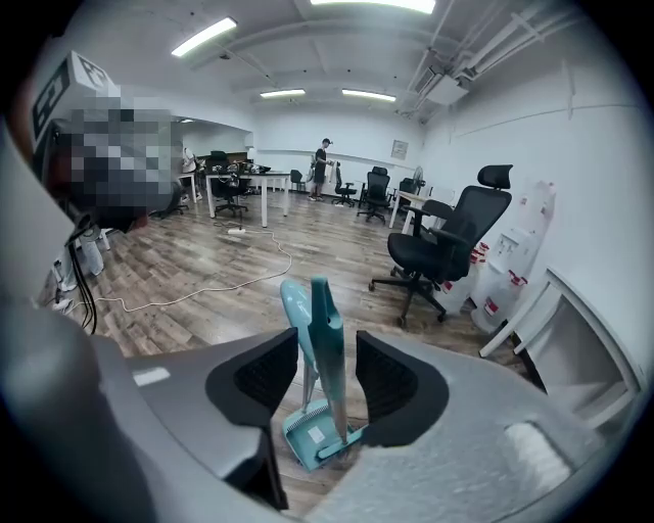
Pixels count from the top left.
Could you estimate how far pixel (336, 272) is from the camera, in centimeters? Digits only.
144.1
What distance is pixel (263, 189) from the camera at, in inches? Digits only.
74.6
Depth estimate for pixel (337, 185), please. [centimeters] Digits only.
404.0
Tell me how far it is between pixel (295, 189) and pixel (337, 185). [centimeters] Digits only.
188.2
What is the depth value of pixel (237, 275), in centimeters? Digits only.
121.5
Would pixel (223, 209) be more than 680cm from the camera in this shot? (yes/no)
No.
